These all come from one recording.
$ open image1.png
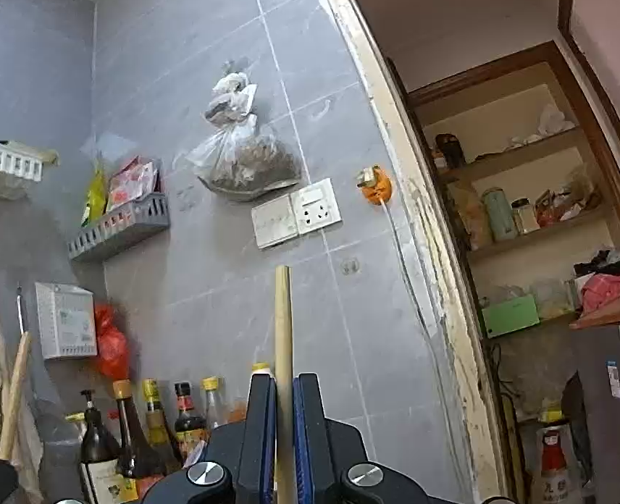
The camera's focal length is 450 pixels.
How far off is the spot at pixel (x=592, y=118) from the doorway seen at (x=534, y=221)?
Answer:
0.57 m
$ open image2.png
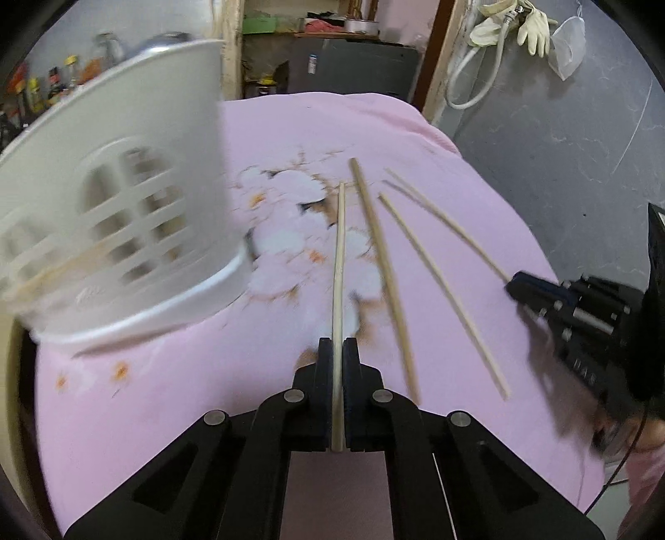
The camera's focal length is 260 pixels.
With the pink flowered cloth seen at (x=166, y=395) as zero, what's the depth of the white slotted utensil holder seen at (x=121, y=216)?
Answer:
-0.04 m
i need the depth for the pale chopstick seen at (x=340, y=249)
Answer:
0.17 m
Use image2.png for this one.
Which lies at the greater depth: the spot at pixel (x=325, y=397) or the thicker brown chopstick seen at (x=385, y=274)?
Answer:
the thicker brown chopstick seen at (x=385, y=274)
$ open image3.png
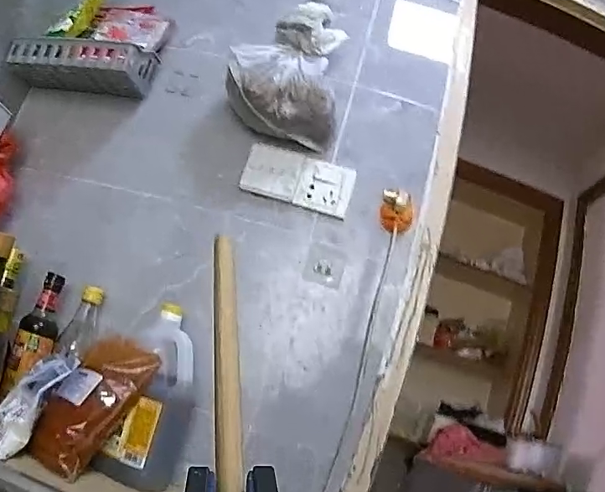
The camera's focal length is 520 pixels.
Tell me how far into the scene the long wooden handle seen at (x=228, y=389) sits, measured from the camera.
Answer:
0.13 m
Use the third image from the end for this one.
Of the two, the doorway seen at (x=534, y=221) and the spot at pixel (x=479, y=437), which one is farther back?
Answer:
the doorway seen at (x=534, y=221)
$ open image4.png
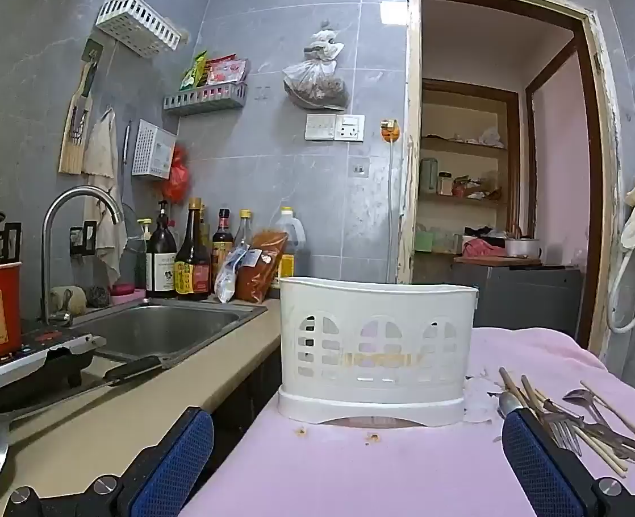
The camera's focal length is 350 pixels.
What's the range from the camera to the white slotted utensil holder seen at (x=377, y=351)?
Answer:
0.29 m
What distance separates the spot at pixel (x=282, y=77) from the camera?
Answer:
1.02 m
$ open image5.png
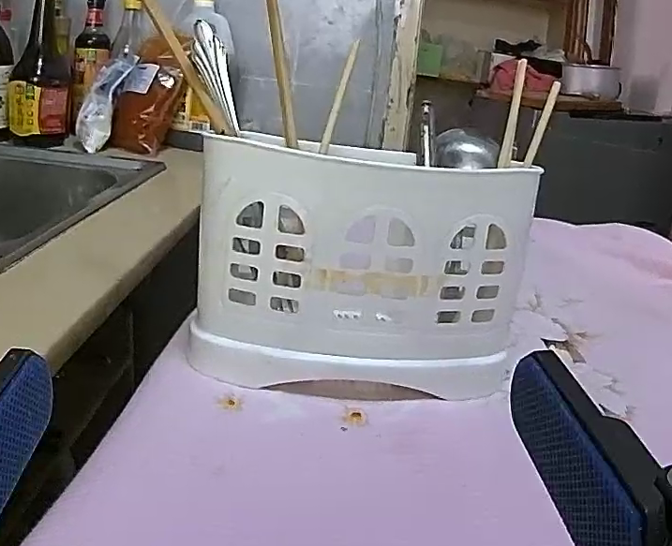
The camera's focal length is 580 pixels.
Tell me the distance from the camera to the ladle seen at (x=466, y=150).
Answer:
0.34 m
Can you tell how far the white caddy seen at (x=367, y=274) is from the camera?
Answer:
0.29 m
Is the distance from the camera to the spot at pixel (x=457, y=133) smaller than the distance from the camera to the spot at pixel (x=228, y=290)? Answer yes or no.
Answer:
no
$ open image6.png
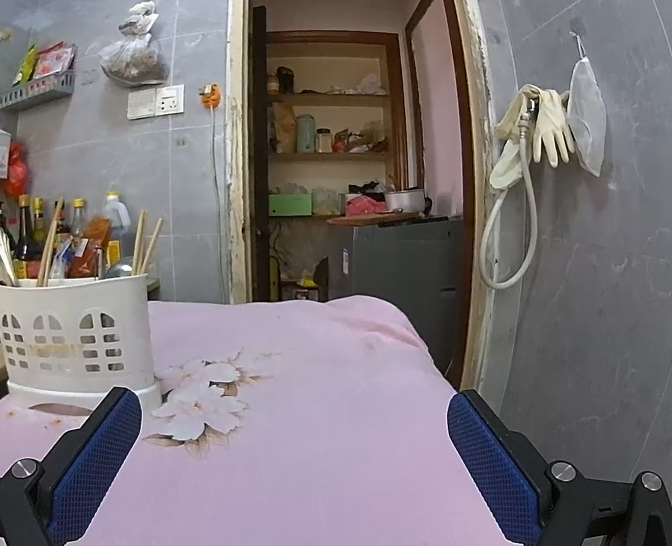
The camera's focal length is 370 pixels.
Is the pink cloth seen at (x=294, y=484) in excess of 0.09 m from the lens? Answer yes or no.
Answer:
yes
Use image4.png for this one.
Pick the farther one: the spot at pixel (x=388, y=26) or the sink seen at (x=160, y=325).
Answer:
the spot at pixel (x=388, y=26)
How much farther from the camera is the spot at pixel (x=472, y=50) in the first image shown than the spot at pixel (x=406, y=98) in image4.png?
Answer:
0.99 m
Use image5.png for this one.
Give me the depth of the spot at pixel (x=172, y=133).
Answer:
0.87 m
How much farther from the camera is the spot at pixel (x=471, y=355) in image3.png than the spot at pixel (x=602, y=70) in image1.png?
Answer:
0.61 m
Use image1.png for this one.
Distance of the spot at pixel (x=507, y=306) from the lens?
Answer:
1.72 m
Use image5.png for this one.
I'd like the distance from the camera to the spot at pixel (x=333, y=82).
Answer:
0.93 m
